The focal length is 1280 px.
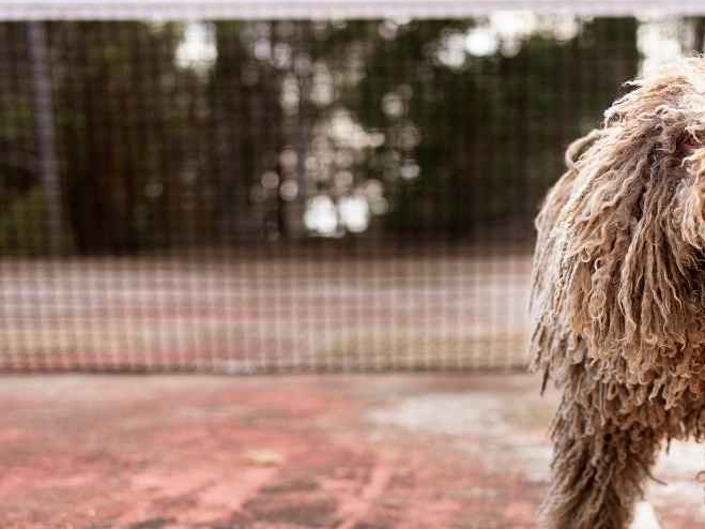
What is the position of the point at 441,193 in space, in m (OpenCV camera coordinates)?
(1.30, -1.04, 18.75)

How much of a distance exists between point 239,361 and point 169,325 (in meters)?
2.96

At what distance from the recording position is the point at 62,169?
65.1 feet

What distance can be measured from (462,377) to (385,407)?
1.28m

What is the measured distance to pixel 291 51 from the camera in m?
19.2

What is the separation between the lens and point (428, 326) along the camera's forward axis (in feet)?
39.4

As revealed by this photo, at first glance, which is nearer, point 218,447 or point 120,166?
point 218,447

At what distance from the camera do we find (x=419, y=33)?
20.2 m

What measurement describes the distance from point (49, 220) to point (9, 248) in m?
0.84

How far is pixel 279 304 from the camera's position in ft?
46.1

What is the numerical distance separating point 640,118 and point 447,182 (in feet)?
50.0

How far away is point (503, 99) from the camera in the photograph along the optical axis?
20.3 meters

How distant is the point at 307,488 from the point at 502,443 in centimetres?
126

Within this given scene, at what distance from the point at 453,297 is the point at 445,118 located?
5.93 meters

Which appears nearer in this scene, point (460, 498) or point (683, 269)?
point (683, 269)

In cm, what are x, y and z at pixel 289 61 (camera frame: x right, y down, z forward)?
(-91, -297, 1907)

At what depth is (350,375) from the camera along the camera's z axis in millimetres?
8969

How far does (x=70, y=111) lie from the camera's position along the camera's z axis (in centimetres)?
2007

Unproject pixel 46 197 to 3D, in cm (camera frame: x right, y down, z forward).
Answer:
(-450, -98, 1956)

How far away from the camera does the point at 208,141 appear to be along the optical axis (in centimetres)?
1864

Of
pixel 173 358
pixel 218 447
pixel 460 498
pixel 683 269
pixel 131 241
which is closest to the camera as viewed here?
pixel 683 269

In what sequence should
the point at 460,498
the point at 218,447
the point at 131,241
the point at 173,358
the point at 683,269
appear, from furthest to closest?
1. the point at 131,241
2. the point at 173,358
3. the point at 218,447
4. the point at 460,498
5. the point at 683,269

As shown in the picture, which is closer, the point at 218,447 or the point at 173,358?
the point at 218,447
